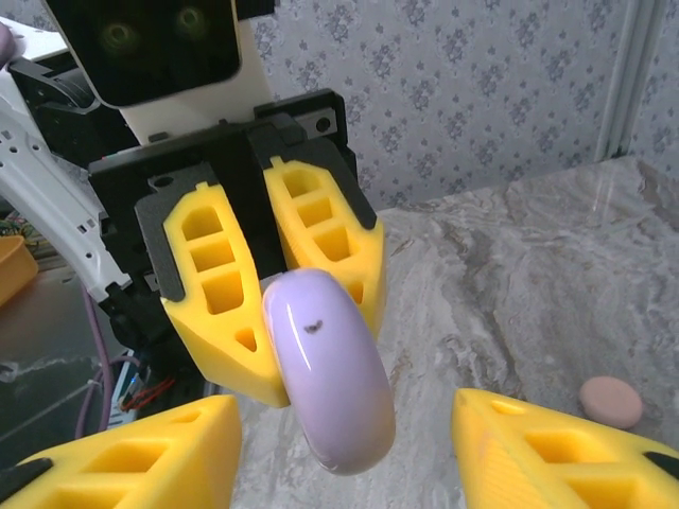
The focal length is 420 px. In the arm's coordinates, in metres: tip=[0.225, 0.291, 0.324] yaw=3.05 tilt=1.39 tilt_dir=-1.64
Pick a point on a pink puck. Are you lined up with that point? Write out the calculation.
Pink puck: at (611, 403)
Going straight down, the gripper lands at: (345, 411)
Error right in the picture ≈ 0.208 m
Error up in the picture ≈ 0.165 m
Picture right, in the arm's axes = (cos(yaw), sin(yaw)) = (cos(3.05), sin(3.05)) = (-0.996, 0.091)
Picture up, in the arm's axes = (-sin(yaw), cos(yaw)) = (-0.091, -0.996)
Move = error right × picture right + error up × picture up = 0.208 × (-0.996, 0.091) + 0.165 × (-0.091, -0.996) = (-0.222, -0.145) m
Target = tip + move = (0.225, 0.291) + (-0.222, -0.145) = (0.003, 0.146) m
Distance to move = √((-0.222)² + (-0.145)²) = 0.265 m
Lined up (within 0.02 m)? 0.265 ≥ 0.02, so no
